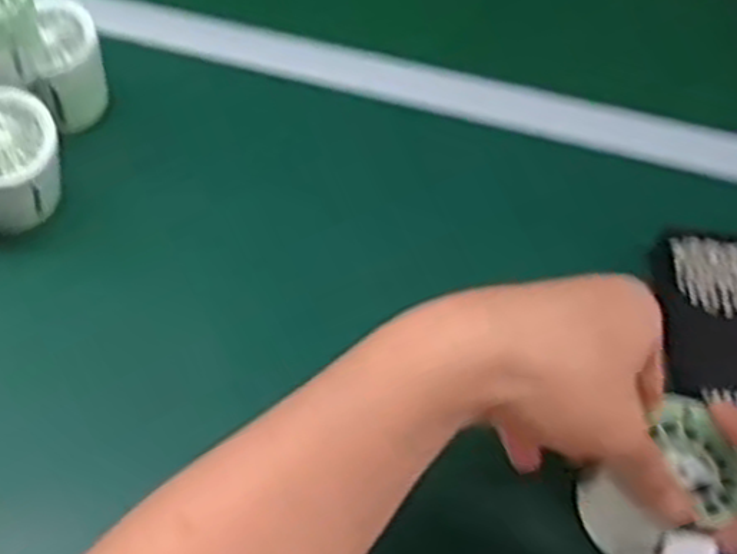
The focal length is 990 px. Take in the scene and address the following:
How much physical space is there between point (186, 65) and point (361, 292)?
0.24 meters

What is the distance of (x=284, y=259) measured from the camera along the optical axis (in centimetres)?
54.8

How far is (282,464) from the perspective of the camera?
1.269ft

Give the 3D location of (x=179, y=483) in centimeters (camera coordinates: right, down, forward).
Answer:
(-7.1, 7.8, 36.6)

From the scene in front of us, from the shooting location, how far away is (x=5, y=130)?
21.16 inches

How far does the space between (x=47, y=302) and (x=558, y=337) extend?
29.8 centimetres

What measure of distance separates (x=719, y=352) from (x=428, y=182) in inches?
7.62

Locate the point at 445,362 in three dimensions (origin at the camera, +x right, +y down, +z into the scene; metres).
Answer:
(0.028, 0.034, 0.403)

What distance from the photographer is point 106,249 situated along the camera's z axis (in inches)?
22.07

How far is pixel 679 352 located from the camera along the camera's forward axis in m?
0.61

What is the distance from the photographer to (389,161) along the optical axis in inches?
22.22

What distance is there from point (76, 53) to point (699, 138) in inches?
16.48

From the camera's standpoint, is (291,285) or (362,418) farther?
(291,285)

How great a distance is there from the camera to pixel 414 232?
541 mm

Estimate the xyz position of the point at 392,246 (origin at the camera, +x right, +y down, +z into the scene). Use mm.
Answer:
(11, -16, 539)

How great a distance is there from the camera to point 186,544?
36.6cm

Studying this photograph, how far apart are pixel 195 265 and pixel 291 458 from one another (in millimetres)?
198

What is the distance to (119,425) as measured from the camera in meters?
0.56

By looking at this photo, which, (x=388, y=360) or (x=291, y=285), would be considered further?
(x=291, y=285)

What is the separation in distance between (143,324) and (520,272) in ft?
0.69
